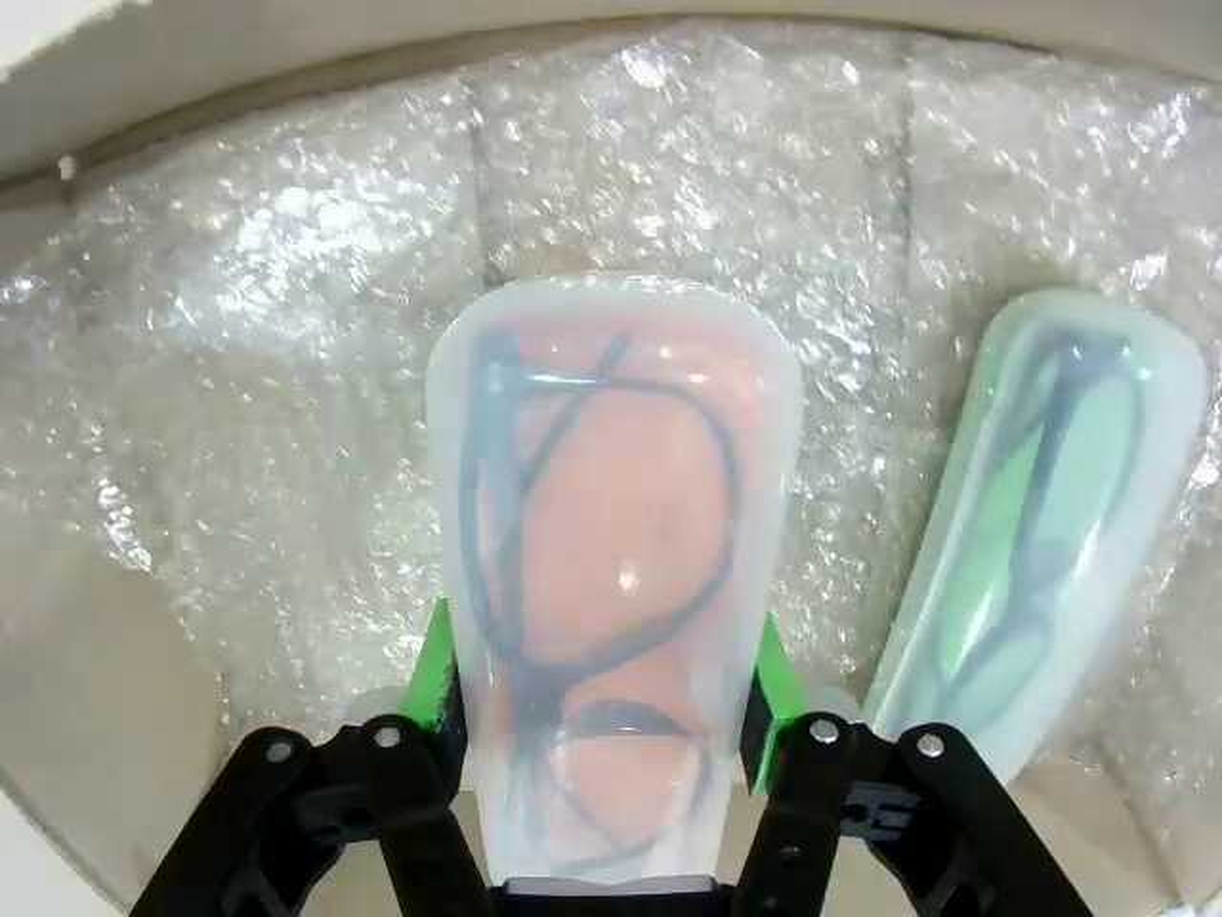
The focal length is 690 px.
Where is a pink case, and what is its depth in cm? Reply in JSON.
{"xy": [611, 554], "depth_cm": 11.5}
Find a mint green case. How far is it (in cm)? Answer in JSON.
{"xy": [1039, 516], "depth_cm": 14.6}
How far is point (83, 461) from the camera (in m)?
0.152
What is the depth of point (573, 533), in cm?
11.4
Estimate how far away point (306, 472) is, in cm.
17.3
